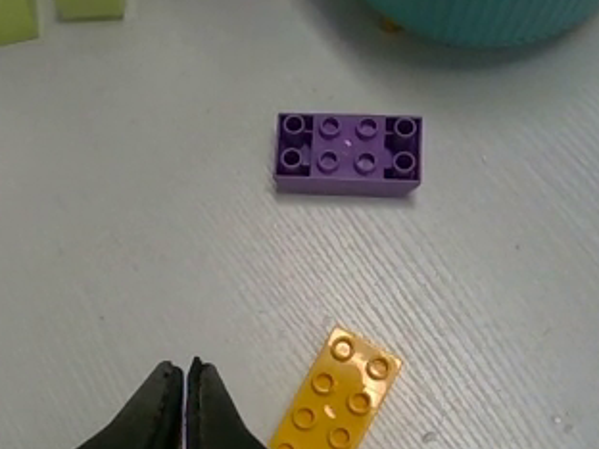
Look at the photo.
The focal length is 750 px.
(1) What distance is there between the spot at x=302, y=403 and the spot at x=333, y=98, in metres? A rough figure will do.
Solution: Measured point to point, the spot at x=302, y=403 and the spot at x=333, y=98 are 0.15 metres apart.
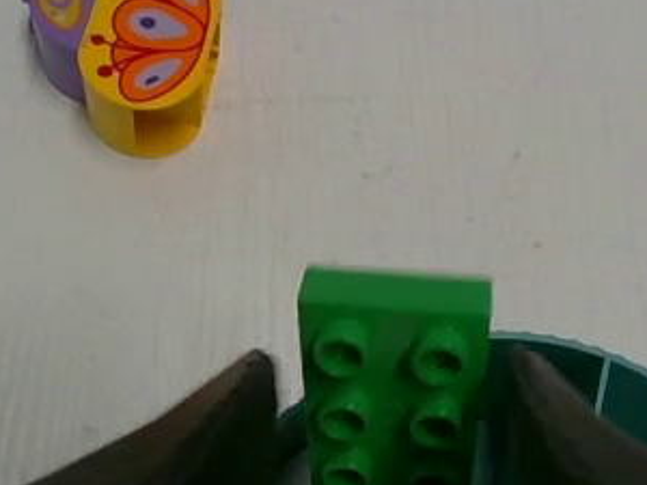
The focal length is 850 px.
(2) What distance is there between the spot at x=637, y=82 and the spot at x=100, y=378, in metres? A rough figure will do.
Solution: Measured point to point, the spot at x=637, y=82 and the spot at x=100, y=378 are 0.24 metres apart.
